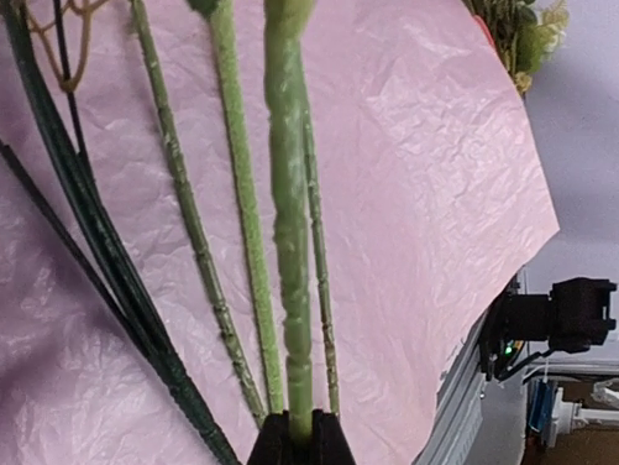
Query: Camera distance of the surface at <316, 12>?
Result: approximately 214 millimetres
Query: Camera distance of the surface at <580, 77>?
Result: approximately 521 millimetres
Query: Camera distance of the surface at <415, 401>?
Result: approximately 297 millimetres
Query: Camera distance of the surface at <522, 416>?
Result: approximately 720 millimetres
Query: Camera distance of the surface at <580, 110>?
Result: approximately 541 millimetres
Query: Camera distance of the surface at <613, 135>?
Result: approximately 525 millimetres
